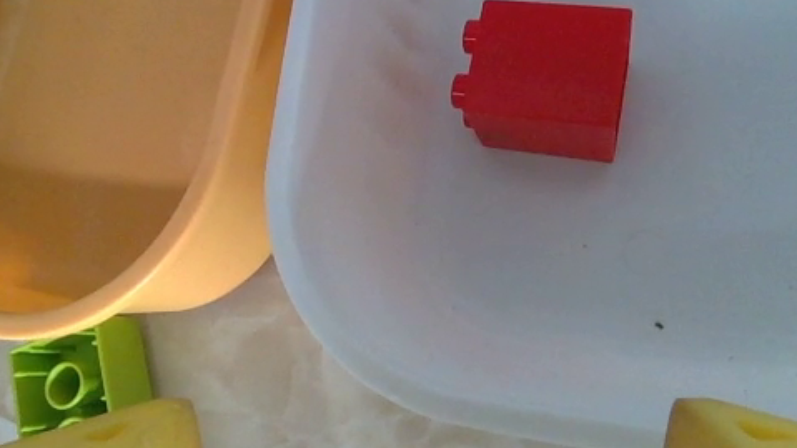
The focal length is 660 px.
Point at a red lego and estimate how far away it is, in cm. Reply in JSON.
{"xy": [541, 90], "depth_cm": 16.3}
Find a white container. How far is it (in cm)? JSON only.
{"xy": [759, 257], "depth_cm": 17.0}
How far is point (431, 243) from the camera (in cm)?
19.1
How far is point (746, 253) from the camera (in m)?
0.171
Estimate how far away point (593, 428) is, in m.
0.113
